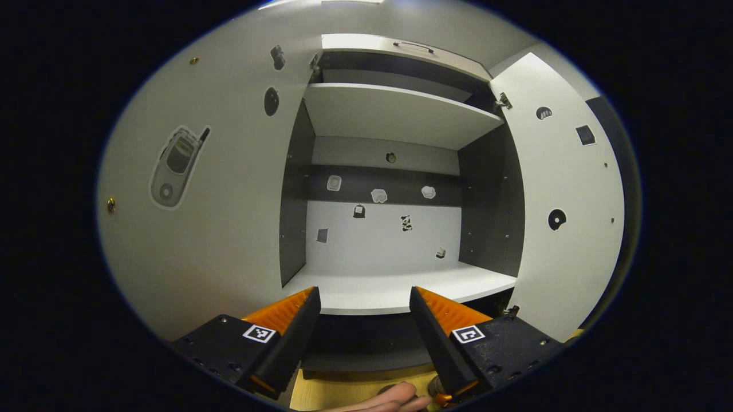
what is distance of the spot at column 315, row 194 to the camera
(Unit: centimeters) 49.7
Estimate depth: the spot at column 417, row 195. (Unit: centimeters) 52.9
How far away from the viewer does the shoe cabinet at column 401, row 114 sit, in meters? 0.379
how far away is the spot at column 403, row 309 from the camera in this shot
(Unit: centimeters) 23.6
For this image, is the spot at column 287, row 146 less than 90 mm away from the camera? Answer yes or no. no
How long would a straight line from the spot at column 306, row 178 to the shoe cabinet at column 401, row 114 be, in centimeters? 30.2
